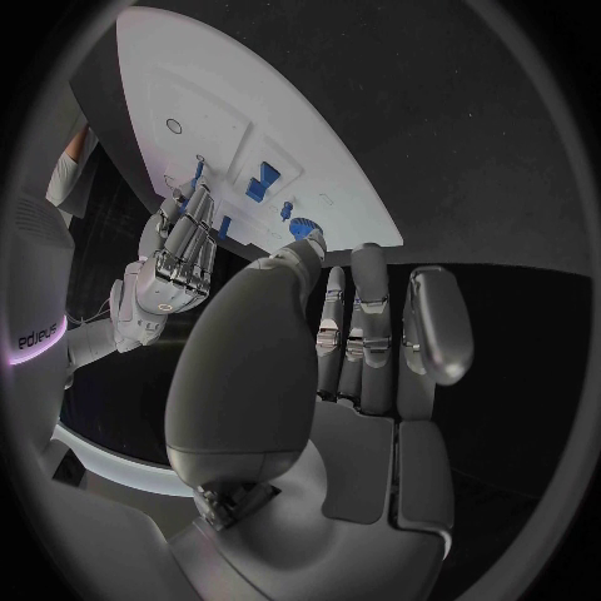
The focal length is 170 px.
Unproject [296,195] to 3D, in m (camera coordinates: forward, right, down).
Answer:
(0.219, -0.011, -0.117)

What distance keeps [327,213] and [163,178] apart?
305 mm

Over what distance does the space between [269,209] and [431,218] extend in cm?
24.2

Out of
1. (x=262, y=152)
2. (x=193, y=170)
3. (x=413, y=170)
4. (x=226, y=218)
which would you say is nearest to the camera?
(x=413, y=170)

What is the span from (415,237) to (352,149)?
0.144 meters

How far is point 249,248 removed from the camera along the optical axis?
563 mm

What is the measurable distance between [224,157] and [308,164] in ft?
0.331

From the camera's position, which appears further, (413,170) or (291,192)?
(291,192)

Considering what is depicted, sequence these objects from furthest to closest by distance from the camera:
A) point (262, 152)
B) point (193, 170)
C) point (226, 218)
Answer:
1. point (226, 218)
2. point (193, 170)
3. point (262, 152)

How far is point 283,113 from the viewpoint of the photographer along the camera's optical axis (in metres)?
0.112

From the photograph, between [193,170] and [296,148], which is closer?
[296,148]

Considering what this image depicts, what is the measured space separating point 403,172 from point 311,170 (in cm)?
9.8

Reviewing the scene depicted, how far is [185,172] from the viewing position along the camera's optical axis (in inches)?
7.69

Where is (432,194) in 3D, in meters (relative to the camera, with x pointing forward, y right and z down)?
(0.136, 0.135, -0.090)

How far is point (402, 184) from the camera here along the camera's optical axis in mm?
146

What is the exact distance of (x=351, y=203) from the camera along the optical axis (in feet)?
0.651

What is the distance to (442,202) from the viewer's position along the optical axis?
0.449 ft

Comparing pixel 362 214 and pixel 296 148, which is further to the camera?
pixel 362 214

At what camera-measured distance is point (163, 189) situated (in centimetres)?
26.4

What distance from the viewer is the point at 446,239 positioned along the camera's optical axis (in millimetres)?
181

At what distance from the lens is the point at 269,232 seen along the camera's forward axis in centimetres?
36.0

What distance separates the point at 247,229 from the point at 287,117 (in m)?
0.278

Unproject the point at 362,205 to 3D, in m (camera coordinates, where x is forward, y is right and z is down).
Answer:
(0.195, 0.073, -0.096)
